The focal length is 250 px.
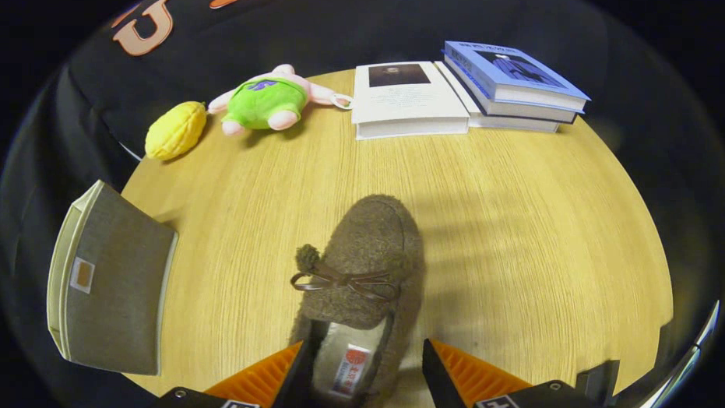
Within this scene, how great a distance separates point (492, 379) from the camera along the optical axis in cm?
7.7

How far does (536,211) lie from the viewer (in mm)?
248

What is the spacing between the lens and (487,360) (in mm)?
169

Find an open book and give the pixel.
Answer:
(409, 98)

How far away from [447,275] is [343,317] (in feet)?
0.432

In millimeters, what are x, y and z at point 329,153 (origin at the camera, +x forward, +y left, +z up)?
(363, 47, 85)

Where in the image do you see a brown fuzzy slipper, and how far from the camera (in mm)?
(362, 255), 166 mm

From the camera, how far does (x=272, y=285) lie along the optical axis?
256 millimetres

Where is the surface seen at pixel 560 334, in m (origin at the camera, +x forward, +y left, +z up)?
(0.163, -0.200, -0.137)

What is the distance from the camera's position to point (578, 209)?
0.236 m

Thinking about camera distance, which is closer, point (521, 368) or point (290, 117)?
point (521, 368)

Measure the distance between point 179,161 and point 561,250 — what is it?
71.6 cm

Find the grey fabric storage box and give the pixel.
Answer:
(114,293)

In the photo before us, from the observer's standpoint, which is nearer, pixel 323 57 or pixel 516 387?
pixel 516 387

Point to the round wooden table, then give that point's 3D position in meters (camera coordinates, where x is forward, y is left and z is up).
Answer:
(522, 247), at (0.228, -0.168, -0.046)

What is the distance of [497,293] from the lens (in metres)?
0.207

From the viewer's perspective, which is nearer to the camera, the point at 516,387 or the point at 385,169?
the point at 516,387

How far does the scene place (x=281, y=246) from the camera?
0.937 feet

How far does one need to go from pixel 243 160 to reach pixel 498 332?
460 millimetres

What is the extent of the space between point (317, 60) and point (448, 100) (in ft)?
1.418

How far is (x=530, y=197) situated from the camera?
260 millimetres

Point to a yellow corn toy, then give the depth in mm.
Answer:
[174,130], 422 mm
